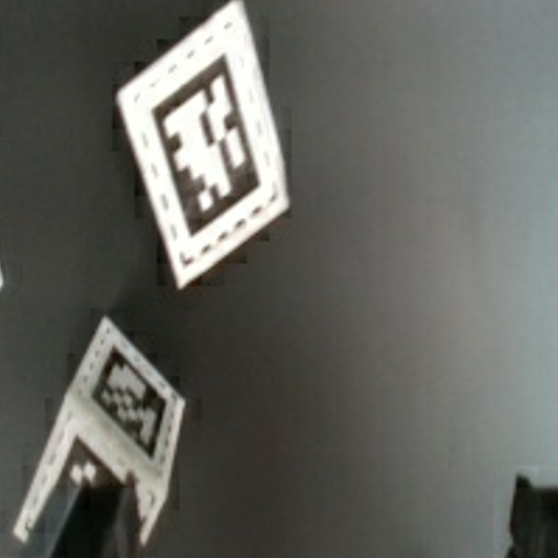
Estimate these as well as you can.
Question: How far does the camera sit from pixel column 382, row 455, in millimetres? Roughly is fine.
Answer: 161

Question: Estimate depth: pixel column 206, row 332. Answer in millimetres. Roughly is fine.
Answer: 150

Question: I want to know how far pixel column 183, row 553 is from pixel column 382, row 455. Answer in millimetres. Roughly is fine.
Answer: 76

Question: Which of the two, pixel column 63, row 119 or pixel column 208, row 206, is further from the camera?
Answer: pixel column 63, row 119

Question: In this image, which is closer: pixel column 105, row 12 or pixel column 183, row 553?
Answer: pixel column 105, row 12

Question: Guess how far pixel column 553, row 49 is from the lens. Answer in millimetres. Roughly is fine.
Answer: 136

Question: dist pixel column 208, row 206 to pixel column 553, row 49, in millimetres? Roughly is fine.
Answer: 111

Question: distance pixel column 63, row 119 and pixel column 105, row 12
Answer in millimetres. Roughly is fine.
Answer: 22

